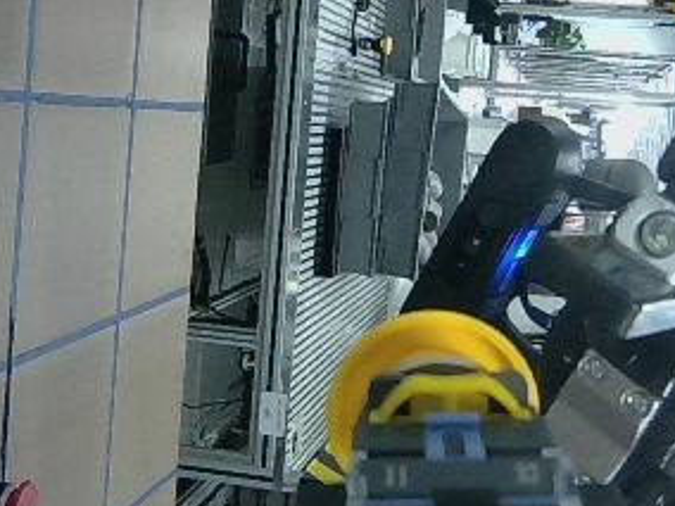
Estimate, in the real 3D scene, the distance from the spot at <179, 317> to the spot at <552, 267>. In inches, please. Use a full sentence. distance from the spot at <179, 317> to the spot at <552, 267> is roughly 48.2in
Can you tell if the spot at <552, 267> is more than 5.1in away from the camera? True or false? true
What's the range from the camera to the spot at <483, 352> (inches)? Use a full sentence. The spot at <483, 352> has a depth from the camera of 7.6in.
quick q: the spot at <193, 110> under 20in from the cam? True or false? false
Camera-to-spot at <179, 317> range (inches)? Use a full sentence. The z-distance from the camera to the spot at <179, 317> is 56.6in.
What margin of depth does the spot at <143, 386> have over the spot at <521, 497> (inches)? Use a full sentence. The depth of the spot at <143, 386> exceeds that of the spot at <521, 497> by 47.3in.
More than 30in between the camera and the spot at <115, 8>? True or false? true
